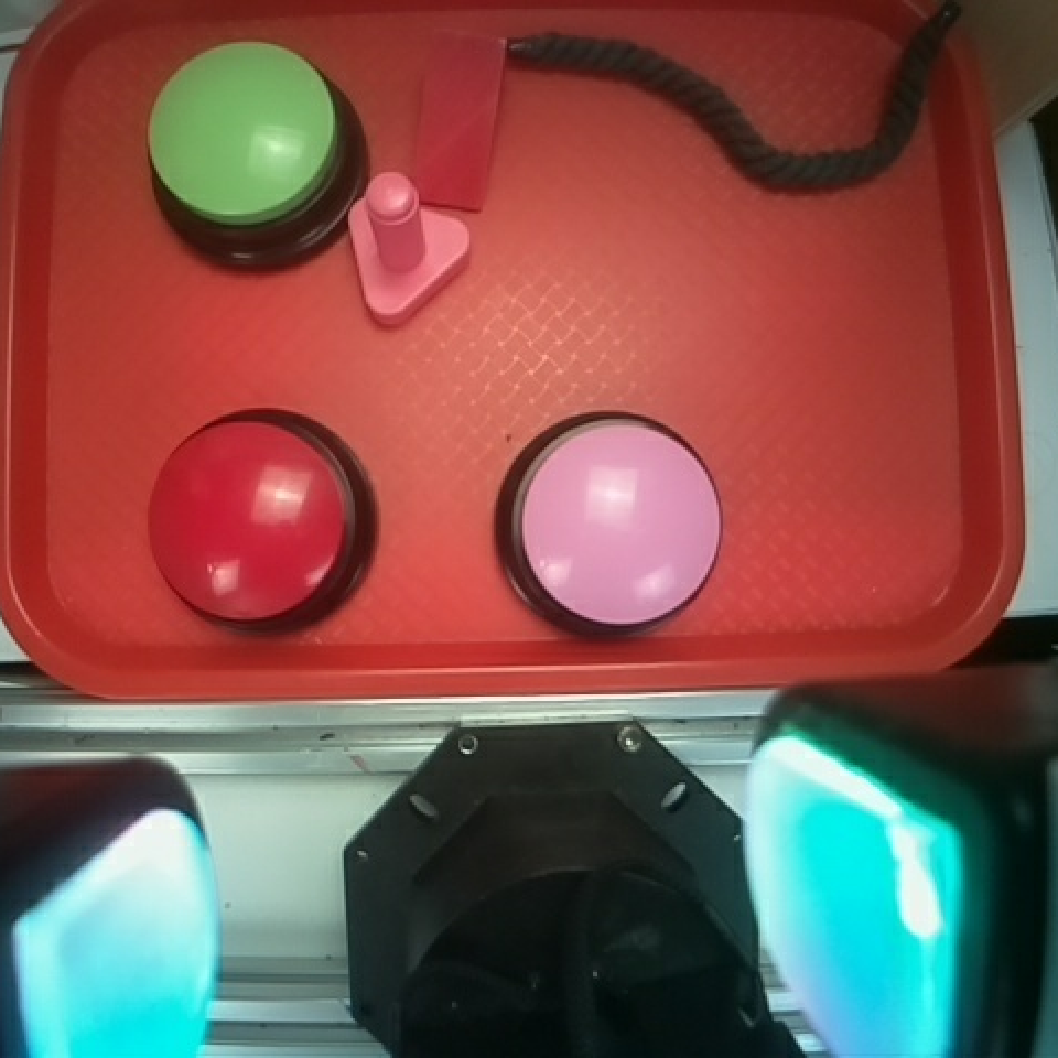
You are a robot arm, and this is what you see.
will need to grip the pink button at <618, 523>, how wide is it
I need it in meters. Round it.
0.07 m wide.
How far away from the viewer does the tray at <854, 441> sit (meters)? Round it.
Looks like 0.29 m.
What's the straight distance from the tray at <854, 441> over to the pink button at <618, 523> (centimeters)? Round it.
Approximately 12 cm.
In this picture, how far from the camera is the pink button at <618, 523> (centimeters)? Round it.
I'd say 26 cm.
